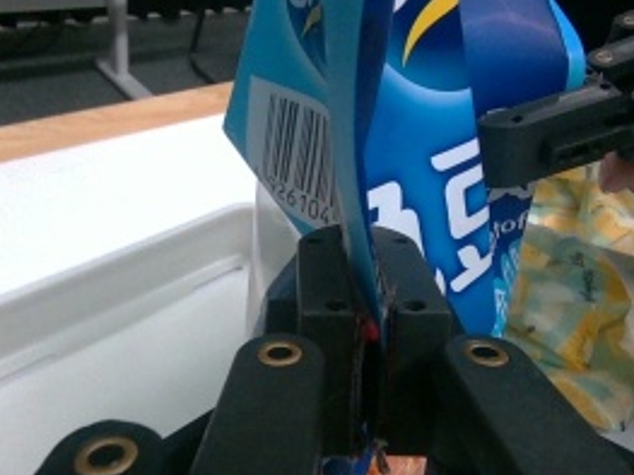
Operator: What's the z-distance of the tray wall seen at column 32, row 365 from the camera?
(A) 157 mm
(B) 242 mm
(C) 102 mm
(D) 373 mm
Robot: (B)
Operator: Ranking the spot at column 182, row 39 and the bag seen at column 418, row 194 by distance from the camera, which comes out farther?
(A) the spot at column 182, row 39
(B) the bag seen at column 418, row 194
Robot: (A)
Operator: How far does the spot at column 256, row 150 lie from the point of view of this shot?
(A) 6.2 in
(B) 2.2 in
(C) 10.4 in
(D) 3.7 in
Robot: (A)
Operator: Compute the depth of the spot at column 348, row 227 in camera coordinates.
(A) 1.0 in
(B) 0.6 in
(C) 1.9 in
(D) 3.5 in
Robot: (D)
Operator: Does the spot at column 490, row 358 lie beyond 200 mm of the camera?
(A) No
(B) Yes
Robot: (A)
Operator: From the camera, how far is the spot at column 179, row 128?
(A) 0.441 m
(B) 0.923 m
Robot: (A)
